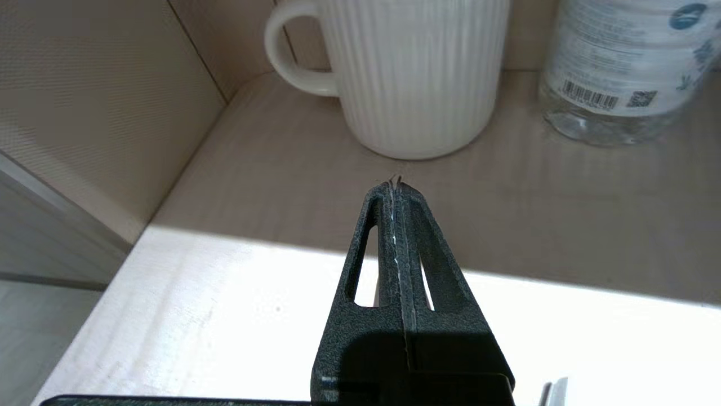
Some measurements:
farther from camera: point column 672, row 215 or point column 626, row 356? Point column 672, row 215
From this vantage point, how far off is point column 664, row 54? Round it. 15 cm
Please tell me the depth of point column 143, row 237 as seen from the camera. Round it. 22 cm
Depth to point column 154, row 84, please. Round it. 24 cm
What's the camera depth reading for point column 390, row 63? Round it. 17 cm
